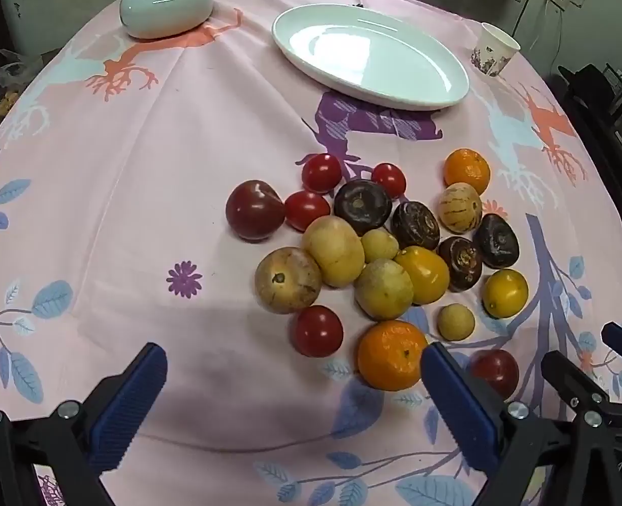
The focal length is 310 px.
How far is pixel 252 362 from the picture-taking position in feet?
0.604

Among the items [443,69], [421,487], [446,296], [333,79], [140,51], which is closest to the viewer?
[421,487]

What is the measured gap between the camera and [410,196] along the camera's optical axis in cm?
26.0

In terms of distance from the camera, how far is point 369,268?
192 millimetres

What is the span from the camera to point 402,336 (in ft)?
0.581

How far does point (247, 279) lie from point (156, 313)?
0.220 ft

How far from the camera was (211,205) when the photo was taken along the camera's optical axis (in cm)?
22.5

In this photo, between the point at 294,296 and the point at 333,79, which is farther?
the point at 333,79

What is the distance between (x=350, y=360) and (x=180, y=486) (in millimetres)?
141

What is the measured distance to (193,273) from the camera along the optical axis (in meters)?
0.202

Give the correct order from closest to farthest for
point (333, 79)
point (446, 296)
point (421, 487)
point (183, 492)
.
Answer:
point (183, 492) → point (421, 487) → point (446, 296) → point (333, 79)

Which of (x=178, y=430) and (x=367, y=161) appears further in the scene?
(x=367, y=161)

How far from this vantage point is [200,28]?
0.336m

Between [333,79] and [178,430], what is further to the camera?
[333,79]

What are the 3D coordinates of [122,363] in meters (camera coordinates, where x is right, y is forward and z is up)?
(-0.123, 0.166, -0.072)

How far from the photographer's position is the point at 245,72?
0.935 ft

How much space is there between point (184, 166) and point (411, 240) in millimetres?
188

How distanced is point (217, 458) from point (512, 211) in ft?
1.122

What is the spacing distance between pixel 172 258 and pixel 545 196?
1.337 ft

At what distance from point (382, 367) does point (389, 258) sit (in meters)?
0.078

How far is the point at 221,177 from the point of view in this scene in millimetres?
237

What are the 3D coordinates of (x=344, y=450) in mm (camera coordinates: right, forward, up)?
(23, 166, -123)

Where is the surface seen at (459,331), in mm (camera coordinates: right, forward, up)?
(106, 198, -55)
